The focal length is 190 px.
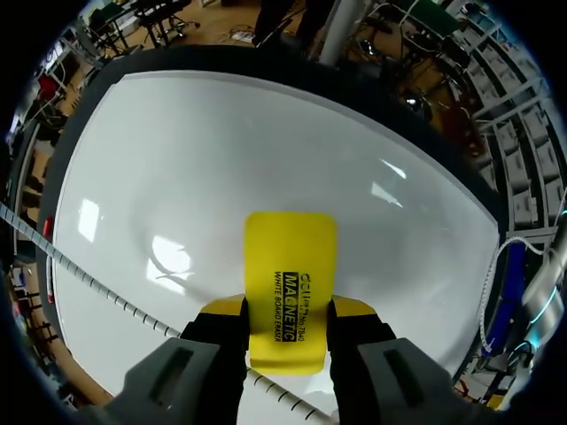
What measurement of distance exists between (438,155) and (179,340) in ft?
1.10

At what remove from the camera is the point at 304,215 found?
94mm

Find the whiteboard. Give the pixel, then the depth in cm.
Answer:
(177, 177), 15.7 cm

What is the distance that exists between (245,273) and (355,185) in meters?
0.14

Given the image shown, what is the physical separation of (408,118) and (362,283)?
234 mm

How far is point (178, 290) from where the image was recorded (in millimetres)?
146

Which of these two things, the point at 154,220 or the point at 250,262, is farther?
the point at 154,220

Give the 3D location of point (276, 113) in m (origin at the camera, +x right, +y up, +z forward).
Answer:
(-0.012, 0.109, 0.177)

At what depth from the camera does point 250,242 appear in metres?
0.09

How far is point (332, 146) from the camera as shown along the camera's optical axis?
0.18m

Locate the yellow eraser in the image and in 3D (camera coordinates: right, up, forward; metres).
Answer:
(291,284), at (0.002, -0.034, 0.088)

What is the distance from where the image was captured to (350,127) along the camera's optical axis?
0.18 meters

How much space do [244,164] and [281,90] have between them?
0.10 metres

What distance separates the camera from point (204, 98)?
16.9cm

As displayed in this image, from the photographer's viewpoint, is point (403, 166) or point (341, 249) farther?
point (403, 166)

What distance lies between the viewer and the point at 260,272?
8.9cm

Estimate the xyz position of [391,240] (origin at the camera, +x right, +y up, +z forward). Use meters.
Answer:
(0.110, -0.025, 0.177)

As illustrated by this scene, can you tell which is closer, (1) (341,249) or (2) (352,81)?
(1) (341,249)

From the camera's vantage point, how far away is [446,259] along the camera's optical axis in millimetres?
187
